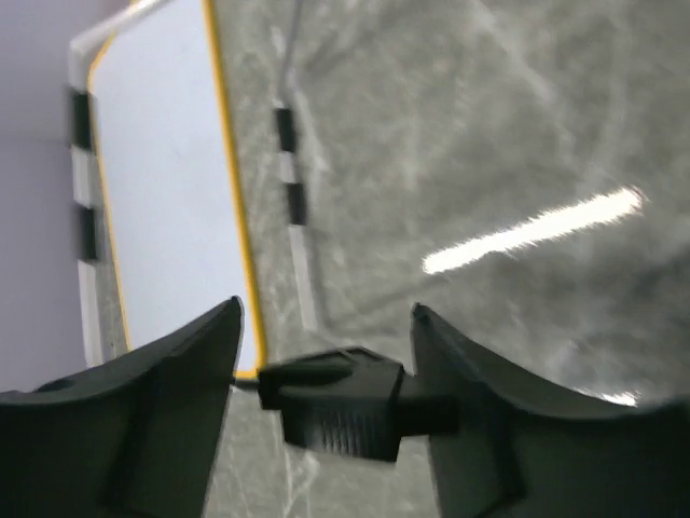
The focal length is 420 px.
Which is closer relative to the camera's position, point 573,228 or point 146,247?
point 573,228

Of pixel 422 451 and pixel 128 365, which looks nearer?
pixel 128 365

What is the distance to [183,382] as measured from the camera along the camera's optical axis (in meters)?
0.095

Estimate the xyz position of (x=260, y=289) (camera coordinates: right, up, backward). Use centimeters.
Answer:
(-6.0, -2.0, -30.5)

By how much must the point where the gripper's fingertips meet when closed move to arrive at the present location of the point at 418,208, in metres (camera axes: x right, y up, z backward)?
(0.043, 0.043, -0.056)

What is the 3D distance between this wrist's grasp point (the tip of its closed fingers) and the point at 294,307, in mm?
133

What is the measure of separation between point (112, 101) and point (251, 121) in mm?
269

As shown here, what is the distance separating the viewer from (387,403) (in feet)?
0.323

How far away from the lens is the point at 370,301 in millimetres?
233

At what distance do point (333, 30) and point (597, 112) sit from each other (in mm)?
147

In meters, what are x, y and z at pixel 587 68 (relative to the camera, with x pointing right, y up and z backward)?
(0.088, 0.070, -0.150)

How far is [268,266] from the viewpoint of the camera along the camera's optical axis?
29.5 cm

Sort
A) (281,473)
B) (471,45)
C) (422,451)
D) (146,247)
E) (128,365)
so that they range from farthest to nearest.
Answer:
1. (146,247)
2. (281,473)
3. (422,451)
4. (471,45)
5. (128,365)

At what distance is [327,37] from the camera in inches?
9.28

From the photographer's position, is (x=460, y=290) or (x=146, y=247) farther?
(x=146, y=247)

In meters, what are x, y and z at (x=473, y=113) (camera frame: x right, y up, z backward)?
(0.056, 0.064, -0.182)

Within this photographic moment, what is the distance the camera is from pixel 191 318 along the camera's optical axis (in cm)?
38.2

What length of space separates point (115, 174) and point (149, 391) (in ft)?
1.558

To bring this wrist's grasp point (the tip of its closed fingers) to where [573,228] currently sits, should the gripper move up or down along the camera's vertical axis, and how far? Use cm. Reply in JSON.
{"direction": "up", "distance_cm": 3.0}

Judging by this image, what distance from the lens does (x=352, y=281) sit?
0.793 ft

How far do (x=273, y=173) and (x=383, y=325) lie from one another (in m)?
0.127

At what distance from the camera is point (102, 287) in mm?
558

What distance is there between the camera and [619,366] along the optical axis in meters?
0.153

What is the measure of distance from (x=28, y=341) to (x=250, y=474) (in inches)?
15.23

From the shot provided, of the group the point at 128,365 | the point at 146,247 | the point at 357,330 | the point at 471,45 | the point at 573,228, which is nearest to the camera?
the point at 128,365

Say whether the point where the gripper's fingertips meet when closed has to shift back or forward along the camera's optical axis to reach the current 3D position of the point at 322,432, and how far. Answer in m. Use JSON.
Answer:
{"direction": "back", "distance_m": 0.044}
